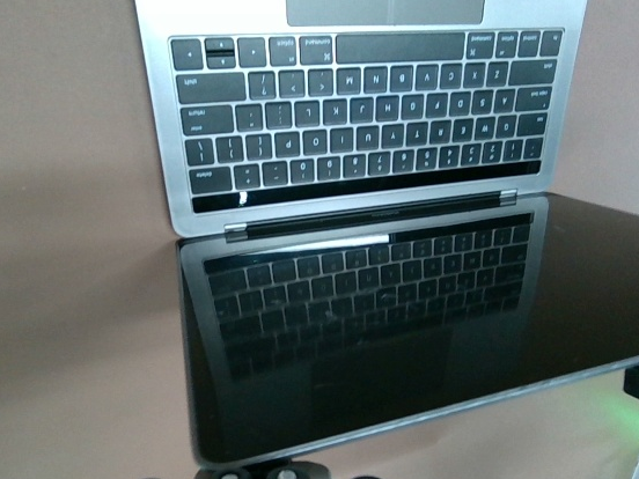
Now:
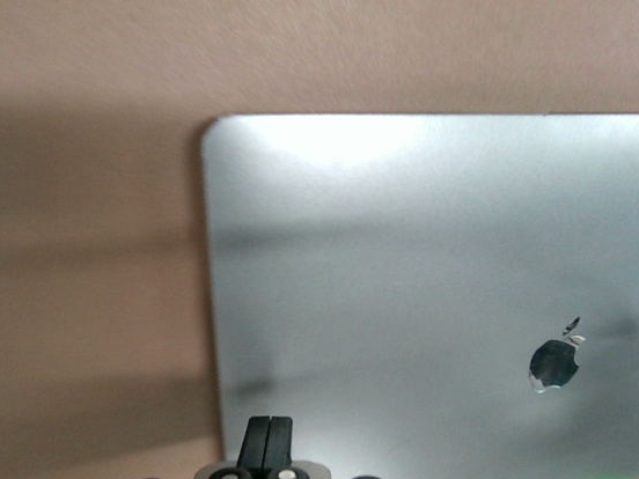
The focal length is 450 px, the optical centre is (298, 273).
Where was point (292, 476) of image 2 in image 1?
on the gripper
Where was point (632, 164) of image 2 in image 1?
out of view
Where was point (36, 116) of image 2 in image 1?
out of view
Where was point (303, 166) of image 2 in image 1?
out of view
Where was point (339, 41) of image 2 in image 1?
out of view
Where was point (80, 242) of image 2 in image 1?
out of view
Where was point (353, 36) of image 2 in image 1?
out of view
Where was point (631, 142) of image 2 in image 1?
out of view
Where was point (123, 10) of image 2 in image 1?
out of view
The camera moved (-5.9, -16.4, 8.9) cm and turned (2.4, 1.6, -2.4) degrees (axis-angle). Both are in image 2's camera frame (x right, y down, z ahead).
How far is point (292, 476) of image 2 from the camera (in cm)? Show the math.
In image 1: it moves with the camera, so can't triangulate
Depth by eye ≈ 11.7 cm
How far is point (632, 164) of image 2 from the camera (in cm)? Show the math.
In image 1: out of view, so can't triangulate
Depth by eye ≈ 18.3 cm
